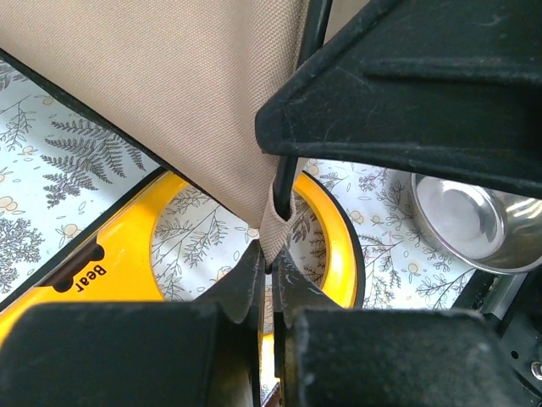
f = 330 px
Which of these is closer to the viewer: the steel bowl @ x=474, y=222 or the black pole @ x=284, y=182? I'd say the black pole.
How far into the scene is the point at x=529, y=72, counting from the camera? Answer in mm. 67 mm from the camera.
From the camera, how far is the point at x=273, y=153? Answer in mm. About 99 mm from the camera.
